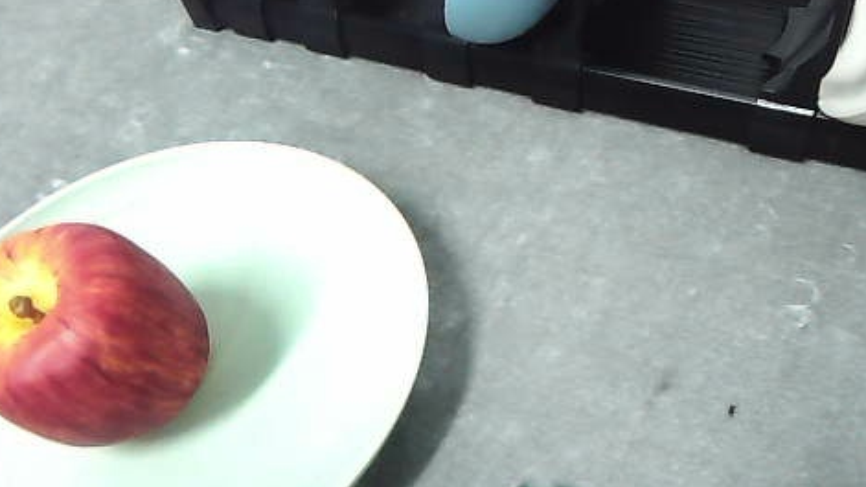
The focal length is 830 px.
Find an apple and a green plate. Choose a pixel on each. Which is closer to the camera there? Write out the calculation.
Apple: pixel (78, 331), depth ~ 24.2 cm
Green plate: pixel (295, 289), depth ~ 32.1 cm
Compare the depths: 24.2 < 32.1
Closer to the camera: apple
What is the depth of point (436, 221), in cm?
34.3
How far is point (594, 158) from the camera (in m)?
0.351
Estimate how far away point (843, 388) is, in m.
0.279
